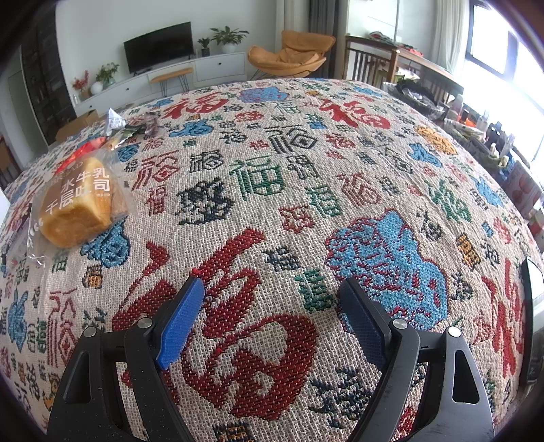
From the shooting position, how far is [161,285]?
115 millimetres

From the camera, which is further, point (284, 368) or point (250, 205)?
point (250, 205)

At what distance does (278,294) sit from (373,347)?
61mm

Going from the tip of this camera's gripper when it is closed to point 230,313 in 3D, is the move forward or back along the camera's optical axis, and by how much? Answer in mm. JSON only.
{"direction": "back", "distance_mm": 23}

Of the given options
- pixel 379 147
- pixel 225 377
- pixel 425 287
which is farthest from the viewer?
pixel 379 147

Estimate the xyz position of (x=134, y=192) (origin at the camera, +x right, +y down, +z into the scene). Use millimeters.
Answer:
(-128, -31, 168)

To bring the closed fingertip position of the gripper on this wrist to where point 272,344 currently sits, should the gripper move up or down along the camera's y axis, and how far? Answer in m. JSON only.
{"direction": "down", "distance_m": 0.025}

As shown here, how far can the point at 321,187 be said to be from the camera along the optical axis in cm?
16.7

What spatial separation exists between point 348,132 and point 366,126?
0.05 m

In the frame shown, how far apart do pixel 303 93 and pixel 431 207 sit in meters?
0.30

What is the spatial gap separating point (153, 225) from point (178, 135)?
14.6 cm

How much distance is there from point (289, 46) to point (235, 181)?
7.597 feet

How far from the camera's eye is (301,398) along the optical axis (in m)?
0.08

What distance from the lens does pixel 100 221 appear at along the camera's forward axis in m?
0.13

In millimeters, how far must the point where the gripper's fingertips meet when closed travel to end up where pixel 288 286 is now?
16

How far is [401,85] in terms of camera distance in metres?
0.49

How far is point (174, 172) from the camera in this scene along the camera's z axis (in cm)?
18.2

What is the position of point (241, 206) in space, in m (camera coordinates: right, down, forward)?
(-0.021, -0.014, 0.154)

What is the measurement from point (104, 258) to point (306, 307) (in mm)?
150

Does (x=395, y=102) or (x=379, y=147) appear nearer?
(x=379, y=147)

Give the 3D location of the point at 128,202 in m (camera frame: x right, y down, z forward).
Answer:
(-0.129, -0.021, 0.160)

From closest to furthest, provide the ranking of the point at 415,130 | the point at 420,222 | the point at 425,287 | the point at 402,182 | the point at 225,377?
the point at 225,377, the point at 425,287, the point at 420,222, the point at 402,182, the point at 415,130

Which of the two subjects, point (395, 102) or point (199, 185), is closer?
point (199, 185)

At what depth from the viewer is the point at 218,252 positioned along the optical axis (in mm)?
130

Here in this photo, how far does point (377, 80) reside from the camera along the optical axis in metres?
1.34

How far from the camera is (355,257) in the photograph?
127 mm

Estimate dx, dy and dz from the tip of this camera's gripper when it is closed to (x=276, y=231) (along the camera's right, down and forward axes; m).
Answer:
(0.004, -0.033, 0.011)
